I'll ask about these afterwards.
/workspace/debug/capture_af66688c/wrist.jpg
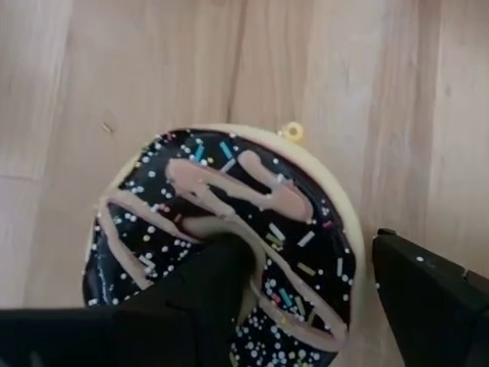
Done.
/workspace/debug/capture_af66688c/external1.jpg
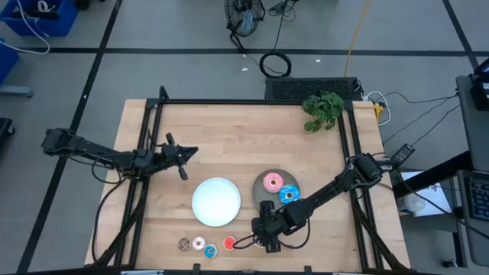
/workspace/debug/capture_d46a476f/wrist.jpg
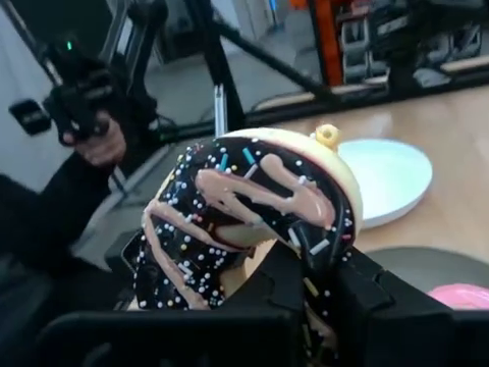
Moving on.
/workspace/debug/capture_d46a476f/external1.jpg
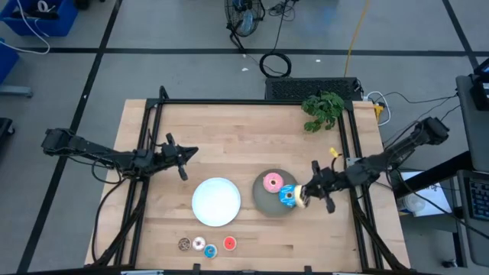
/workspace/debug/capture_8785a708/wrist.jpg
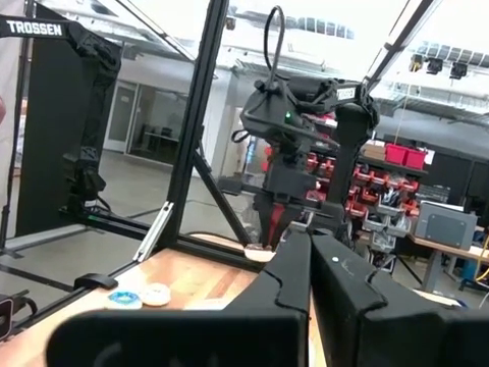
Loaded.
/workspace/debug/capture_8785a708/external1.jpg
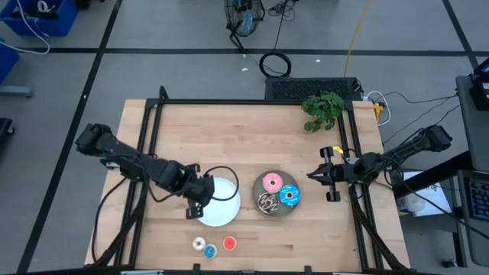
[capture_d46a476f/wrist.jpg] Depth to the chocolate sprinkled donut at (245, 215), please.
9.4 cm
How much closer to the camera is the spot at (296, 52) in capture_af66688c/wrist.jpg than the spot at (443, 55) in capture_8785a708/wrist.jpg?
322.5 cm
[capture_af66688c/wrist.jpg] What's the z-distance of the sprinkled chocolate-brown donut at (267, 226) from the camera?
8.5 cm
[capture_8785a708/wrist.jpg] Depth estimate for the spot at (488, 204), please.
324.6 cm
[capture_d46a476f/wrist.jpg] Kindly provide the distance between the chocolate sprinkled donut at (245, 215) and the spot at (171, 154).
328.0 cm
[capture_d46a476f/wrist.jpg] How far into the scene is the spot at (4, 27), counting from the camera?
210.1 cm
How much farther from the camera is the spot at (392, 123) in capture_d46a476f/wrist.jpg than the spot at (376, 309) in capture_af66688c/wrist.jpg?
43.7 cm
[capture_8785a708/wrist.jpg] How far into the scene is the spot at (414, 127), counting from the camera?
406.3 cm
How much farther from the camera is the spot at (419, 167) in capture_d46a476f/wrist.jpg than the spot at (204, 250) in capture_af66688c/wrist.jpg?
29.7 cm
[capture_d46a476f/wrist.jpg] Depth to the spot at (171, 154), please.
328.6 cm
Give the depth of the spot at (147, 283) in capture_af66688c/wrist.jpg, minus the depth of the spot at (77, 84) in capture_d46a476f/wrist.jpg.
-55.5 cm
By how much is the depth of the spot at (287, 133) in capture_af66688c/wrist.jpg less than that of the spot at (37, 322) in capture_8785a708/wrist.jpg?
31.3 cm
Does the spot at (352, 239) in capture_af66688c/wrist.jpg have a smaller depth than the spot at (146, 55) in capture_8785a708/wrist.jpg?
yep
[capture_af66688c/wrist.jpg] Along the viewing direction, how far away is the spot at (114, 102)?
12.5 cm
